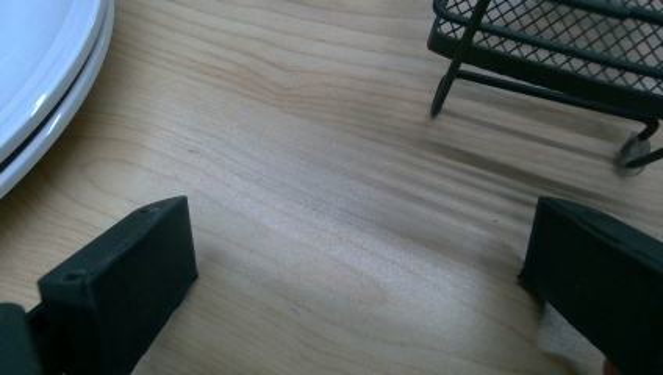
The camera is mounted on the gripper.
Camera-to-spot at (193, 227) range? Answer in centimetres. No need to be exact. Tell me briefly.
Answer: Maybe 10 cm.
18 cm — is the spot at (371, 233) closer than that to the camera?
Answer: Yes.
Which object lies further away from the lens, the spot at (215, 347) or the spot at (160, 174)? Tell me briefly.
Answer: I think the spot at (160, 174).
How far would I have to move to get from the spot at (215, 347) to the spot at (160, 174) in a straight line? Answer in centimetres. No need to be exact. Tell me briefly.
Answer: Around 6 cm.
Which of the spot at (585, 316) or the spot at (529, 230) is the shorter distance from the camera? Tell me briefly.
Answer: The spot at (585, 316) is closest.
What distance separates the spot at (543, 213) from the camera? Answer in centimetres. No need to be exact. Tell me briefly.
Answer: I'd say 8 cm.
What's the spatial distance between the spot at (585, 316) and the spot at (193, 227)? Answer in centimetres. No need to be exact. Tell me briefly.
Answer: I'd say 10 cm.
